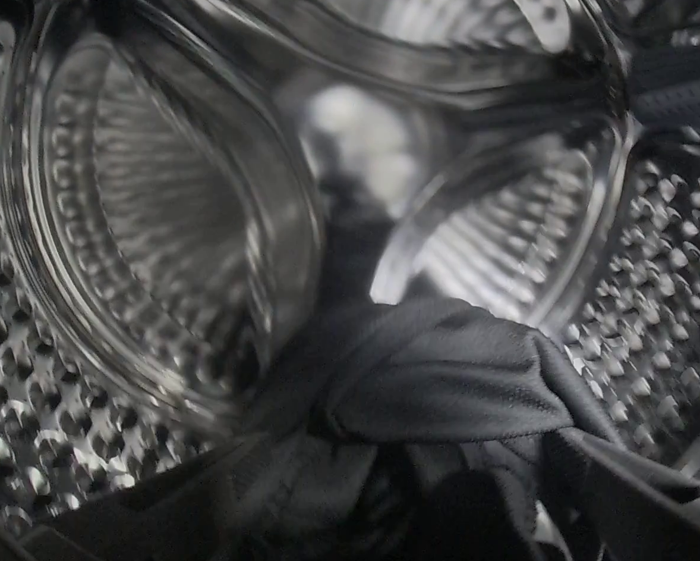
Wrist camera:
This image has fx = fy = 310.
What's the depth to the spot at pixel 483,13? It's 15.2 centimeters away.
What's the depth to the spot at pixel 584,40? About 16.0 centimeters.
distance camera the spot at pixel 153,126 About 15.9 centimeters.
What is the depth value of the spot at pixel 202,133? The camera is 15.9 centimeters from the spot at pixel 202,133.
Depth reading at the spot at pixel 451,210? Close to 19.0 centimeters.
Measure the spot at pixel 451,210 to the spot at pixel 153,126, straight line. Close to 19.3 centimeters.
